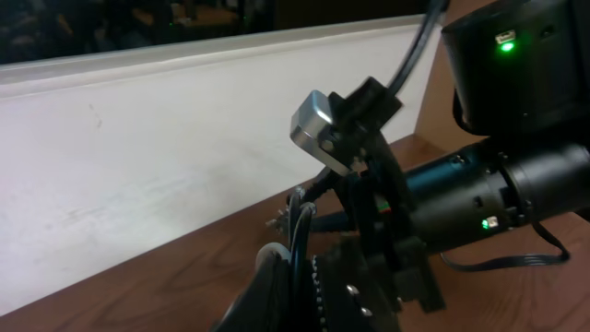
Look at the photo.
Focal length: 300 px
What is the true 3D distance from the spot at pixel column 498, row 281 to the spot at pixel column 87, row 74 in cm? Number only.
79.7
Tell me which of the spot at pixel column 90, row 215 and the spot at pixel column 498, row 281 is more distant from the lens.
spot at pixel column 498, row 281
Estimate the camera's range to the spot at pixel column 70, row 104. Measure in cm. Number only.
40.7
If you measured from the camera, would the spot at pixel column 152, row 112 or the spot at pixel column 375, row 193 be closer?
spot at pixel column 375, row 193
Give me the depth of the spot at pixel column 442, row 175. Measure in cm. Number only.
17.5
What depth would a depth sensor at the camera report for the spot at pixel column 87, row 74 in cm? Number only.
40.6
